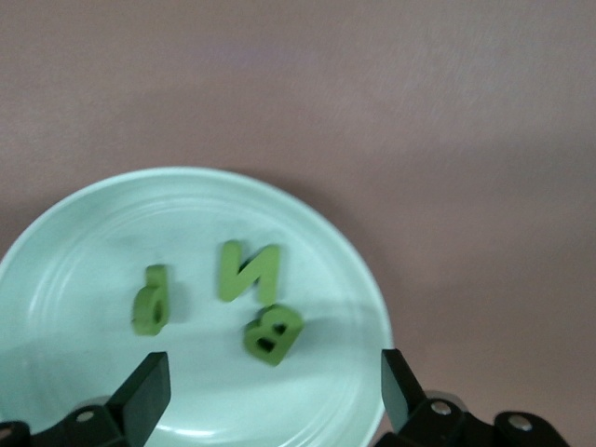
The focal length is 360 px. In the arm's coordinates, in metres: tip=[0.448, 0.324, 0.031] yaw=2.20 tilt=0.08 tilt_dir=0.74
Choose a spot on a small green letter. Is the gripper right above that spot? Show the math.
Small green letter: pixel (270, 335)
Where the gripper would land: (278, 329)
Offset right in the image ≈ -0.004 m
Offset up in the image ≈ -0.003 m
Image right, in the arm's axes = (cos(yaw), sin(yaw)) = (cos(2.20), sin(2.20)) = (-0.589, 0.808)
Image up, in the arm's axes = (-sin(yaw), cos(yaw)) = (-0.808, -0.589)
Move = offset right · image right + offset up · image up = -0.004 · (-0.589, 0.808) + (-0.003) · (-0.808, -0.589) = (0.005, -0.001) m
Target = tip + move = (0.448, 0.324) + (0.005, -0.001) = (0.453, 0.323) m
Distance to move = √(0.005² + (-0.001)²) = 0.005 m
Lined up (within 0.02 m)? 0.005 < 0.02, so yes
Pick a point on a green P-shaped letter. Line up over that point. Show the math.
Green P-shaped letter: pixel (152, 306)
Where the gripper would land: (278, 329)
Offset right in the image ≈ -0.059 m
Offset up in the image ≈ 0.019 m
Image right, in the arm's axes = (cos(yaw), sin(yaw)) = (cos(2.20), sin(2.20)) = (-0.589, 0.808)
Image up, in the arm's axes = (-sin(yaw), cos(yaw)) = (-0.808, -0.589)
Move = offset right · image right + offset up · image up = -0.059 · (-0.589, 0.808) + 0.019 · (-0.808, -0.589) = (0.019, -0.059) m
Target = tip + move = (0.448, 0.324) + (0.019, -0.059) = (0.467, 0.265) m
Distance to move = √(0.019² + (-0.059)²) = 0.062 m
Lined up before the move (within 0.02 m)? 0.062 ≥ 0.02, so no
